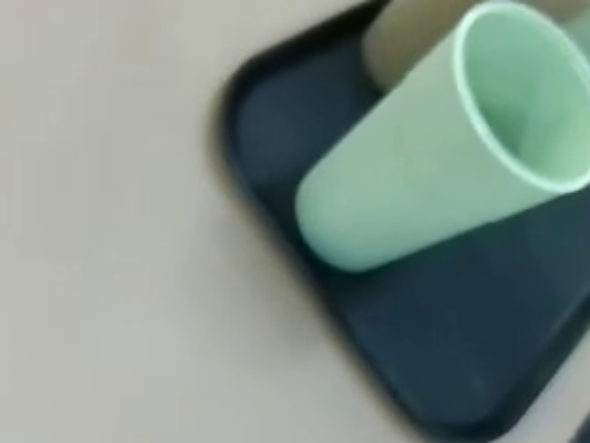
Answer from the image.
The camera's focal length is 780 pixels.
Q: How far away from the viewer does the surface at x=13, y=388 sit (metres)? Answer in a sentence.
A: The camera sees the surface at x=13, y=388 at a depth of 0.335m.
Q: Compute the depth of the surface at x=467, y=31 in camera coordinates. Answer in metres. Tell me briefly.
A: From the lens, the surface at x=467, y=31 is about 0.304m away.
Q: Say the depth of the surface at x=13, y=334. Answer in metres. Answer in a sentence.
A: The distance from the camera to the surface at x=13, y=334 is 0.343m.
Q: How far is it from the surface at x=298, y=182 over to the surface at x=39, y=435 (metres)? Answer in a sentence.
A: The Euclidean distance from the surface at x=298, y=182 to the surface at x=39, y=435 measures 0.197m.
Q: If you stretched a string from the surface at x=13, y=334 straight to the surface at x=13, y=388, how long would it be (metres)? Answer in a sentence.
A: The distance from the surface at x=13, y=334 to the surface at x=13, y=388 is 0.025m.
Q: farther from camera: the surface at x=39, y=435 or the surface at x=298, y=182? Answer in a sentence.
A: Ranking the surface at x=39, y=435 and the surface at x=298, y=182 by depth, the farther comes out as the surface at x=298, y=182.
